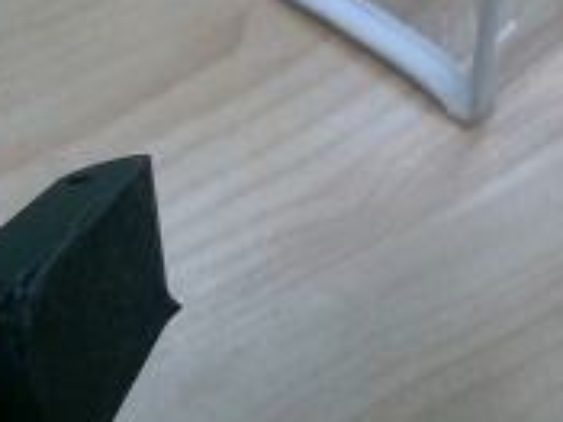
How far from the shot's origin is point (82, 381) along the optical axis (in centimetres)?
7.6

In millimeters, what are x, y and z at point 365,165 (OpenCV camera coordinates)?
(21, -11, 173)

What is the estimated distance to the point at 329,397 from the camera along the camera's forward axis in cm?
14.7

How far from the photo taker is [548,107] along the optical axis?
17.3 centimetres

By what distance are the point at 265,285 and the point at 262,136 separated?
0.041 m

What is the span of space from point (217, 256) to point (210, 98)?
0.046 m

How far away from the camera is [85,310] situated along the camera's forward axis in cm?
7.7

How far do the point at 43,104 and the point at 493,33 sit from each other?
0.122 m

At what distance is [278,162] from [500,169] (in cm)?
5.5

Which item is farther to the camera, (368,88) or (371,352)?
(368,88)

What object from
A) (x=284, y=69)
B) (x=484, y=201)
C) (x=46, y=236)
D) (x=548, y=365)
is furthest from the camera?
(x=284, y=69)

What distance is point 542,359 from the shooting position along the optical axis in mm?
144

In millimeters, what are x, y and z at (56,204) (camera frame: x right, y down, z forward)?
(-25, -1, 84)

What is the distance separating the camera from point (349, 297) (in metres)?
0.157

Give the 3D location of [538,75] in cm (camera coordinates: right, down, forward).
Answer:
(6.8, -3.6, 17.9)

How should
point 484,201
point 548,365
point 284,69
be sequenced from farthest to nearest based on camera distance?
point 284,69 > point 484,201 > point 548,365

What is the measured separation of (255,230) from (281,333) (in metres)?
0.027

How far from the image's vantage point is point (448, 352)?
0.148 m

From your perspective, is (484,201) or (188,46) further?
(188,46)

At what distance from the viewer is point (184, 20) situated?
0.664ft

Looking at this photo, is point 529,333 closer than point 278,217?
Yes

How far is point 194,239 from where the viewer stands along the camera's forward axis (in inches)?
6.68
